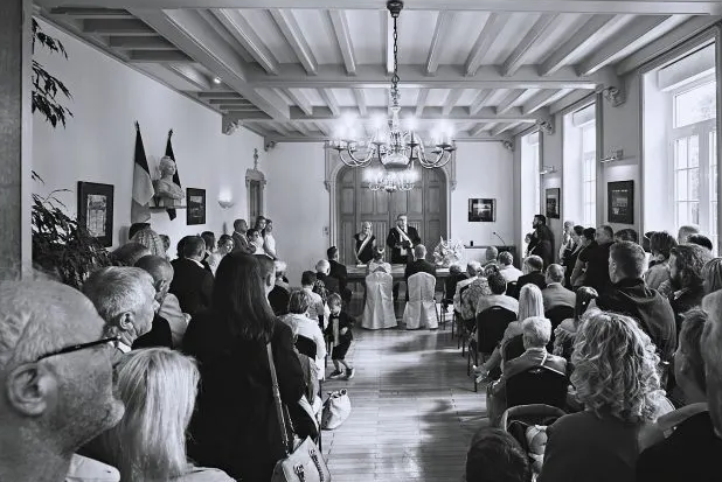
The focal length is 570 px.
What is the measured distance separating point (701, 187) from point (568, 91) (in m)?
3.37

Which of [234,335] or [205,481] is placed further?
[234,335]

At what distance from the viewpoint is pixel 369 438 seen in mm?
4611

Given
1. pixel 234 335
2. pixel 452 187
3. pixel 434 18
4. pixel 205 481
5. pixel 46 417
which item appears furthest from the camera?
pixel 452 187

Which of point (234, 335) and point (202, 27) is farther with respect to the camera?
point (202, 27)

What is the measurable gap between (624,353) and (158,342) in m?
2.03

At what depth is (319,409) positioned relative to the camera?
12.1 ft

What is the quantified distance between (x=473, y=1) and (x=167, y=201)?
455 centimetres

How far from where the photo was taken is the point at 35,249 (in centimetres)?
326

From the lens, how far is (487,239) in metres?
14.1

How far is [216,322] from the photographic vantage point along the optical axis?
2.31 m

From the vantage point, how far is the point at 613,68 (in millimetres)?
7118

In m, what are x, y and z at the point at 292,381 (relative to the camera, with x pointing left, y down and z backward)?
(0.27, 0.57, -2.42)

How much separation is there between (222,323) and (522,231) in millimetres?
11626

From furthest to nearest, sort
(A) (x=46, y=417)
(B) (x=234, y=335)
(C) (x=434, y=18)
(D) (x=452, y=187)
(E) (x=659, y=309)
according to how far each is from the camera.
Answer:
(D) (x=452, y=187) → (C) (x=434, y=18) → (E) (x=659, y=309) → (B) (x=234, y=335) → (A) (x=46, y=417)

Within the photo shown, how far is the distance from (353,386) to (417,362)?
3.72 ft

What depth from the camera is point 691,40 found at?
5.41 metres

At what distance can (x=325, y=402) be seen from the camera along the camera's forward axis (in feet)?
14.8

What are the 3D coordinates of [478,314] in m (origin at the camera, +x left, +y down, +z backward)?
(-1.12, 0.69, -5.37)

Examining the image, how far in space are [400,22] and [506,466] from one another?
5029 millimetres

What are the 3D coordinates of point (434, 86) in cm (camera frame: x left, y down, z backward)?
(-100, -209, -755)

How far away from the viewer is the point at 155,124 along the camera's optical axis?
7.34 meters

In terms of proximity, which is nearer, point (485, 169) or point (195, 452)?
point (195, 452)
